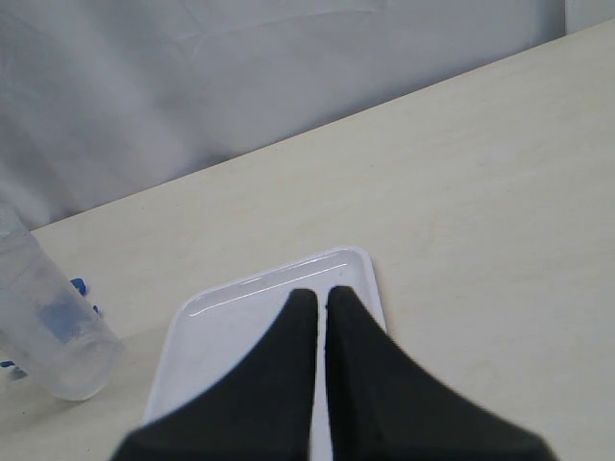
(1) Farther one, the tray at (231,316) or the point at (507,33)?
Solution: The point at (507,33) is further away.
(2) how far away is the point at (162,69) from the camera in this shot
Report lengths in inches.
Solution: About 26.2 inches.
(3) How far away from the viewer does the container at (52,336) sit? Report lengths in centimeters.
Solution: 39.2 centimeters or so.
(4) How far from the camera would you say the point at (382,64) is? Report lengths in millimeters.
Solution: I'd say 673 millimeters.
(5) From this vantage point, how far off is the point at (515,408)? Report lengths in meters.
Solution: Close to 0.275 meters.
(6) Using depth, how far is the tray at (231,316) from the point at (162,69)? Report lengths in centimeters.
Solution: Approximately 39.6 centimeters.
